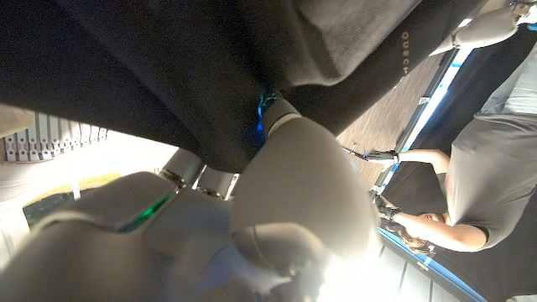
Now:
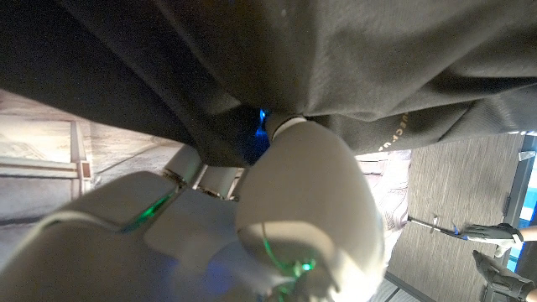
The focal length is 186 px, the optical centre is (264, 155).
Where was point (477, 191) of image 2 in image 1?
[386, 126]
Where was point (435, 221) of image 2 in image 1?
[353, 147]
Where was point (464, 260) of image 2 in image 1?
[363, 175]
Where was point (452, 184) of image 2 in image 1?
[373, 119]
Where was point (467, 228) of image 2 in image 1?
[370, 153]
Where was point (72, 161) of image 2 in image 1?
out of view
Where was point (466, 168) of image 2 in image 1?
[386, 107]
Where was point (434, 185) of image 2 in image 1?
[360, 119]
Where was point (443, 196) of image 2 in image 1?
[364, 128]
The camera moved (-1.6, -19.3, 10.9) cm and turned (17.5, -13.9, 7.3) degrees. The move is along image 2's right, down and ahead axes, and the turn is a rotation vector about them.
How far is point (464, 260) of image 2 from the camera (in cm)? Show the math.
In image 1: (363, 175)
Lens distortion: small, but non-square pixels can throw off triangulation
Estimated depth ≈ 156.8 cm
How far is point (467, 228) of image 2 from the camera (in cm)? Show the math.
In image 1: (370, 153)
Lens distortion: small, but non-square pixels can throw off triangulation
Estimated depth ≈ 154.3 cm
